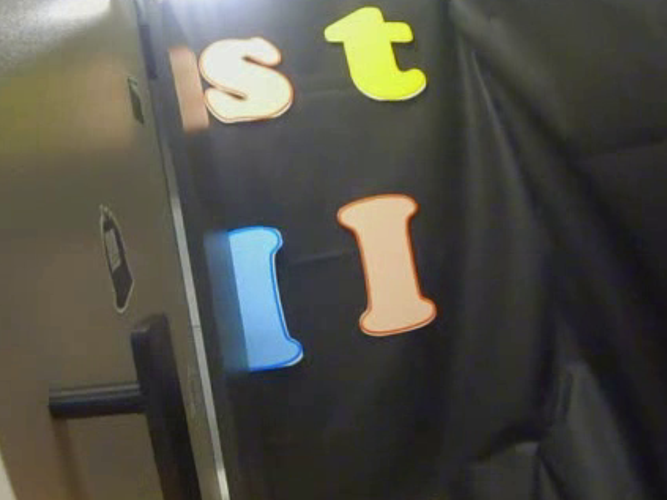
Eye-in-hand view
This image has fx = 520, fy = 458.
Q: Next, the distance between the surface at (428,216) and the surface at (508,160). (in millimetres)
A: About 241 mm apart.
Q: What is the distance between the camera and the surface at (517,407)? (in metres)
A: 1.034 m.
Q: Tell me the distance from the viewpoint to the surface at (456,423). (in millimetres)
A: 1072 mm.
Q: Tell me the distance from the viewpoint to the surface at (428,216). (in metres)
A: 1.088 m.
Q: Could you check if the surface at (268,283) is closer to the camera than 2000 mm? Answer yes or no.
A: yes
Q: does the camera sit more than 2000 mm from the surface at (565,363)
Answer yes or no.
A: no
